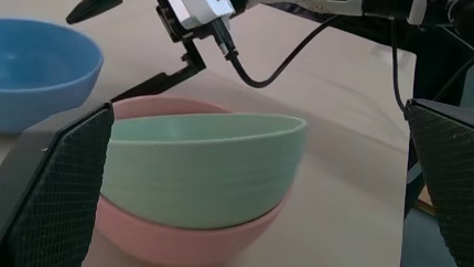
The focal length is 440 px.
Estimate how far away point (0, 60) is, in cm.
37.5
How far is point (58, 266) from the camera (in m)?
0.070
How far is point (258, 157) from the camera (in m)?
0.200
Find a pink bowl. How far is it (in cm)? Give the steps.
Position in the image: (155, 244)
Opposite edges: (102, 233), (265, 230)
Size in pixels = √((265 − 102)² + (233 − 230)²) = 163 px
True size ≈ 8.4 cm
Depth = focal length × true size ÷ size in pixels = 440 × 8.4 ÷ 163 = 22.7 cm
